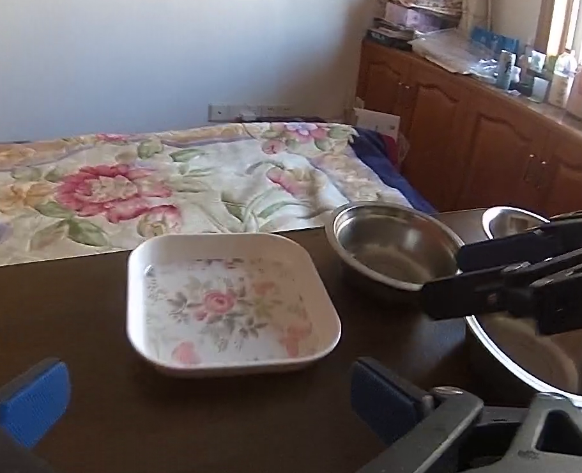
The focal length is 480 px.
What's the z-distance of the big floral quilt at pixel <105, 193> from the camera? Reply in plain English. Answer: The range from the camera to the big floral quilt at pixel <105, 193> is 97.0 centimeters.
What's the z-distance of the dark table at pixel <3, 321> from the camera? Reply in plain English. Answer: The range from the camera to the dark table at pixel <3, 321> is 28.9 centimeters.
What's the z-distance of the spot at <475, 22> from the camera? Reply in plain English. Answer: The range from the camera to the spot at <475, 22> is 181.0 centimeters.
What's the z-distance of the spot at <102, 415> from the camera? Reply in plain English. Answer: The range from the camera to the spot at <102, 415> is 24.6 centimeters.
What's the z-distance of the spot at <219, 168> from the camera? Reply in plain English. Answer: The range from the camera to the spot at <219, 168> is 116.1 centimeters.
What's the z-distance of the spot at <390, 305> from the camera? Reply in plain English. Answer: The range from the camera to the spot at <390, 305> is 37.2 centimeters.
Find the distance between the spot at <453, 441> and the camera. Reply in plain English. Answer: Seen from the camera, the spot at <453, 441> lies at a depth of 7.7 centimeters.
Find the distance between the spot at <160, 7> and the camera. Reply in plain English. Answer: The spot at <160, 7> is at a depth of 168.4 centimeters.
